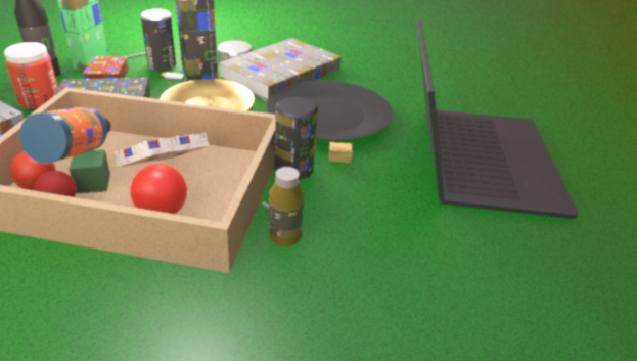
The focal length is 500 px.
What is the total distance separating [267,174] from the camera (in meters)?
0.801

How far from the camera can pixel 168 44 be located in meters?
1.114

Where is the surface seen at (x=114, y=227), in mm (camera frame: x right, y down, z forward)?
(-266, 61, 637)

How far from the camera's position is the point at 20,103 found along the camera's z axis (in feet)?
3.124

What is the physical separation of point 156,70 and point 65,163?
39.2 cm

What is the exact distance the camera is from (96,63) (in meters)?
1.083

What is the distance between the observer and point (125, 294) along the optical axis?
60.7cm

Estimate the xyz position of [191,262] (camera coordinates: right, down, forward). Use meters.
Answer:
(-0.167, 0.107, 0.649)

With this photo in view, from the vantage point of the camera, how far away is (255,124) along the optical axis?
2.797 feet

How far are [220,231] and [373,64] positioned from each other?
2.491ft

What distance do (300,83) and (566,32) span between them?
0.890m

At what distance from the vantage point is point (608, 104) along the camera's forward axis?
44.38 inches

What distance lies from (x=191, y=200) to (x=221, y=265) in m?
0.156

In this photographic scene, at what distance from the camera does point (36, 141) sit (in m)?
0.650

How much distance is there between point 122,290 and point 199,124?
353 mm

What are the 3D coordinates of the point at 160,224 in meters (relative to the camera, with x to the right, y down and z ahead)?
(-0.200, 0.055, 0.619)

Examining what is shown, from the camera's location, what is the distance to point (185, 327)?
0.574 metres
